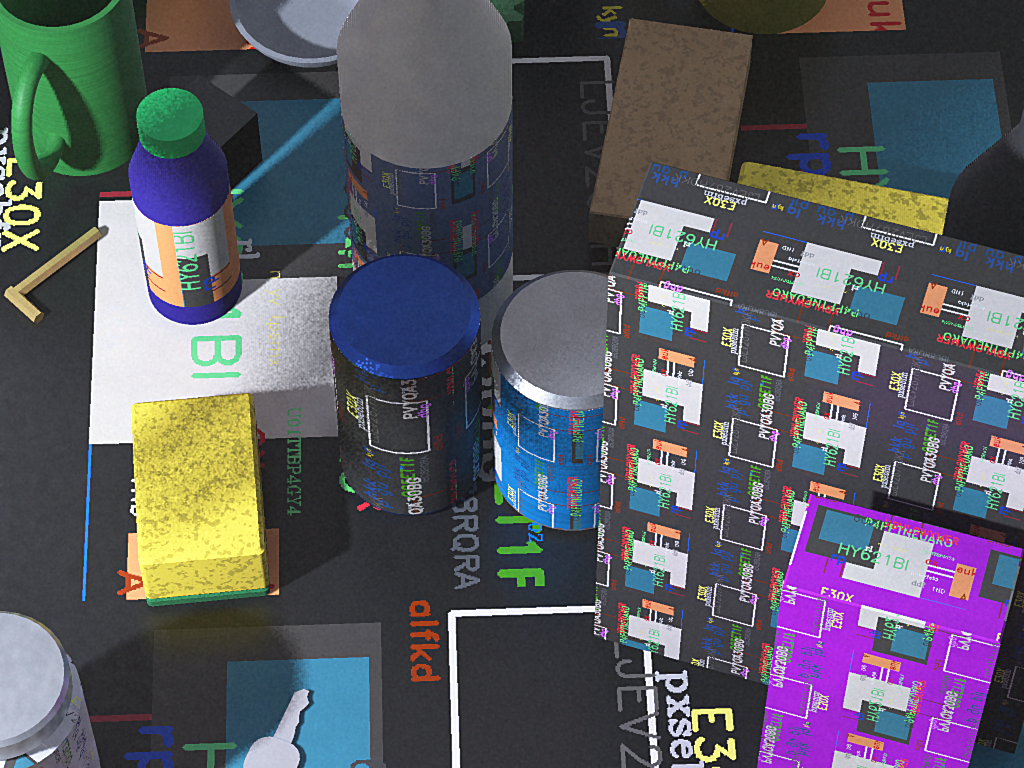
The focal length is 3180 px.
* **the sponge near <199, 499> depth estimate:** 1.4m
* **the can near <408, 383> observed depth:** 1.4m
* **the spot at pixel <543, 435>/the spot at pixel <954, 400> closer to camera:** The spot at pixel <954, 400>
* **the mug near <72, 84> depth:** 1.5m
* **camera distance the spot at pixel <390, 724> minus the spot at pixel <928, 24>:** -0.2m
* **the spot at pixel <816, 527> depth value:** 1.2m
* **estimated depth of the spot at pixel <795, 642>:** 1.2m
